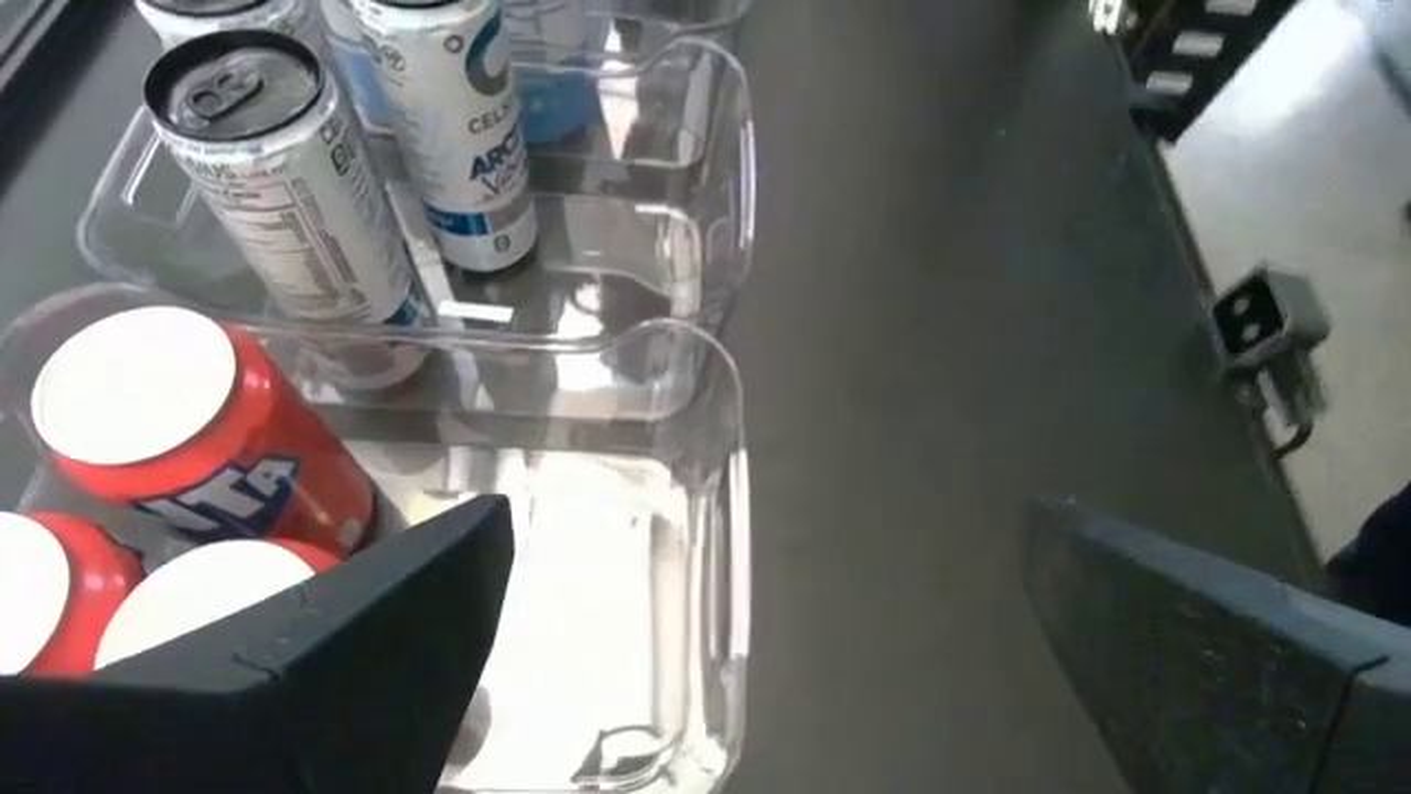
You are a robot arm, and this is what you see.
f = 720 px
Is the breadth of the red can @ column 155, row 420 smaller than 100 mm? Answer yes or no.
Yes
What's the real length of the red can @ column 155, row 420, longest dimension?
124 mm
